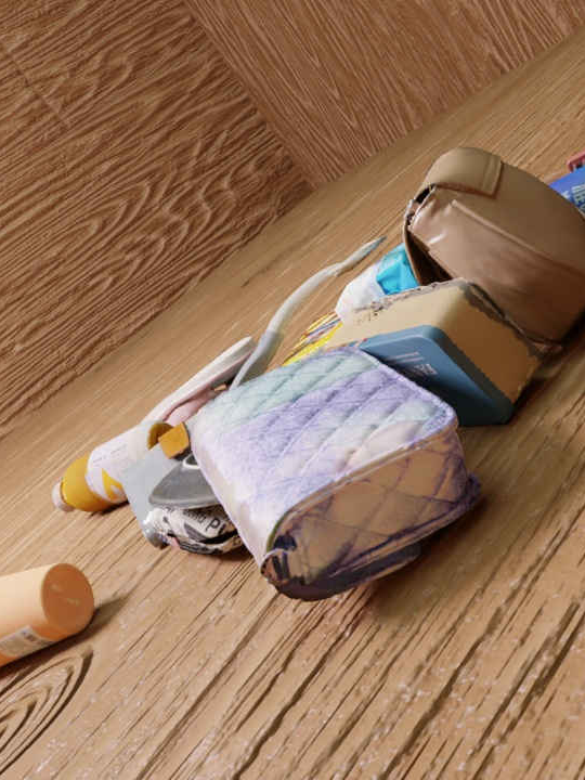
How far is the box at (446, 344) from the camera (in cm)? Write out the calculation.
Edge pixels: (345, 317), (513, 413)
Physical size ≈ 13.3 cm
Size in the image = √((513 − 345)² + (413 − 317)²) = 193 px
Focal length ≈ 990 px
Distance from the camera = focal length × physical size / size in the image = 990 × 13.3 / 193 = 68.2 cm
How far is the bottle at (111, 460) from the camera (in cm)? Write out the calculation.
Edge pixels: (51, 495), (170, 427)
Physical size ≈ 15.2 cm
Size in the image = √((170 − 51)² + (495 − 427)²) = 137 px
Distance from the camera = focal length × physical size / size in the image = 990 × 15.2 / 137 = 109.8 cm
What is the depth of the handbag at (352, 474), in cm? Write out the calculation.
Edge pixels: (231, 520), (453, 408)
Physical size ≈ 15.0 cm
Size in the image = √((453 − 231)² + (520 − 408)²) = 249 px
Distance from the camera = focal length × physical size / size in the image = 990 × 15.0 / 249 = 59.6 cm
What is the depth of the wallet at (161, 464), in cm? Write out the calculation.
Edge pixels: (222, 385), (161, 547)
Physical size ≈ 15.7 cm
Size in the image = √((222 − 161)² + (547 − 385)²) = 173 px
Distance from the camera = focal length × physical size / size in the image = 990 × 15.7 / 173 = 89.8 cm
